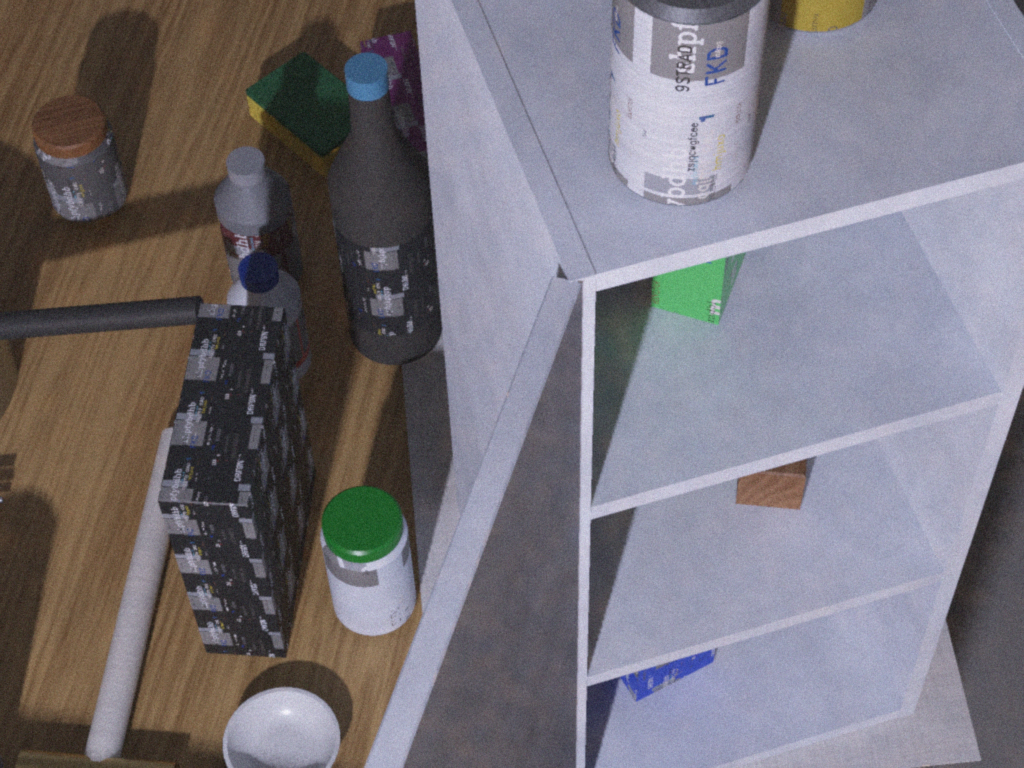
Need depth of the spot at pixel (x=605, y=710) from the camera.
4.6 feet
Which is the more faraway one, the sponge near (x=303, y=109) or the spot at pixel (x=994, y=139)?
The sponge near (x=303, y=109)
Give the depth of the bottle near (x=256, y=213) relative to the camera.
5.1 feet
